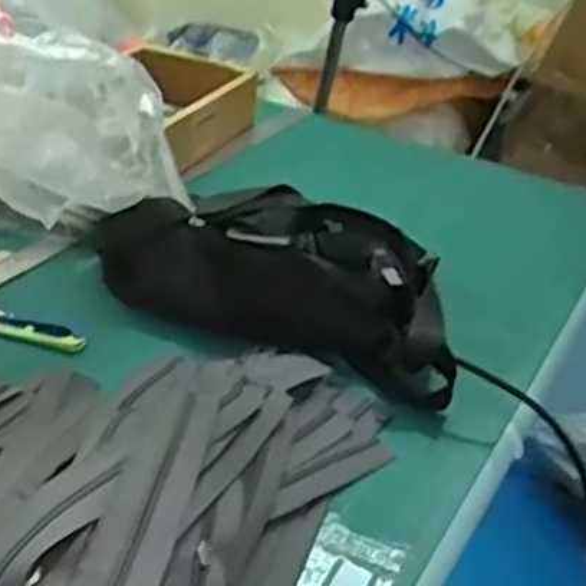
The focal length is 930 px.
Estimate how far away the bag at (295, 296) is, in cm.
79.4
